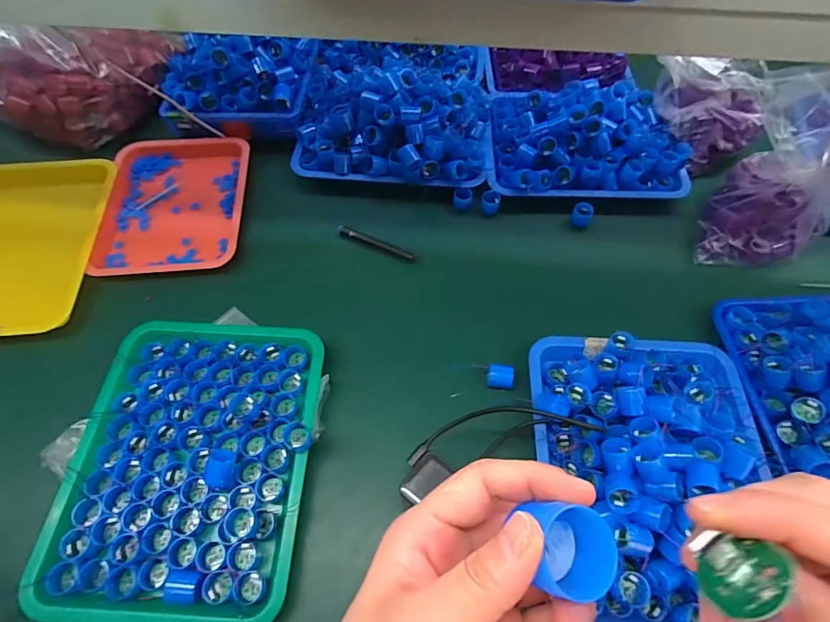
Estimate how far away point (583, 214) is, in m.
0.70
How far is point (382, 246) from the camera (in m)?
0.73
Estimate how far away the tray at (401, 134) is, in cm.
75.0
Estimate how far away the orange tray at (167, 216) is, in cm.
74.0
